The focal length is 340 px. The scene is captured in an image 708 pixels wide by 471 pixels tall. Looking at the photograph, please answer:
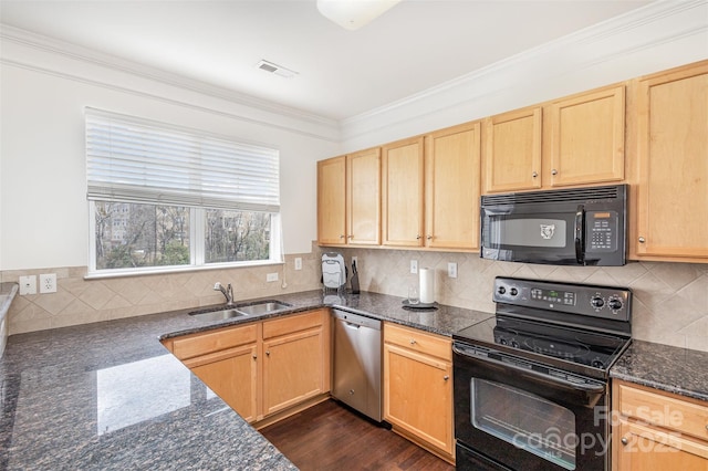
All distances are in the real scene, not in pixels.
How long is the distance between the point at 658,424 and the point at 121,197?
127 inches

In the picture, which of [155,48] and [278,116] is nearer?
[155,48]

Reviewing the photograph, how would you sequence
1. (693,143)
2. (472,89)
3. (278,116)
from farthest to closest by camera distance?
(278,116) → (472,89) → (693,143)

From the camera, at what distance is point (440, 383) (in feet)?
7.09

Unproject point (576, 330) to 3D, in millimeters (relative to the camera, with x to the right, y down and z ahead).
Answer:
(1321, 561, 2029)

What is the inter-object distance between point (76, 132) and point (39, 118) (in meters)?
0.19

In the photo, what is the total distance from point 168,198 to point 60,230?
0.68 metres

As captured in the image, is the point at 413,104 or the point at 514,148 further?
the point at 413,104

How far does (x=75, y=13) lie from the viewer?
186 cm

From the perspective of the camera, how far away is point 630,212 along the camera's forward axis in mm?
1700

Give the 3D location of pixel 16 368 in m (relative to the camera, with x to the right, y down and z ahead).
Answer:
(-1.52, 0.60, 1.54)

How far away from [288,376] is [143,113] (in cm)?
226

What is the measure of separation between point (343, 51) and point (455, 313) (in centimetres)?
197

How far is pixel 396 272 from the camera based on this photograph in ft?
10.4

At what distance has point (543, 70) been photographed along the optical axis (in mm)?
2283

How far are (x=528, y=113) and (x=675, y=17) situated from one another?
32.3 inches

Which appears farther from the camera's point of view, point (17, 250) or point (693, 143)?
point (17, 250)

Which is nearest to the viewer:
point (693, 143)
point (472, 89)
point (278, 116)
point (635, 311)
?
point (693, 143)

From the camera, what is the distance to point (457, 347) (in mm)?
2014

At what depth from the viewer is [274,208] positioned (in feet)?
10.7

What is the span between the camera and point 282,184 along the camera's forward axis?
11.0 ft

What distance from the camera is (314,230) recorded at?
11.7 ft

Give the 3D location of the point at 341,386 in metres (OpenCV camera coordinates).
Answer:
(-0.11, 1.26, 2.85)
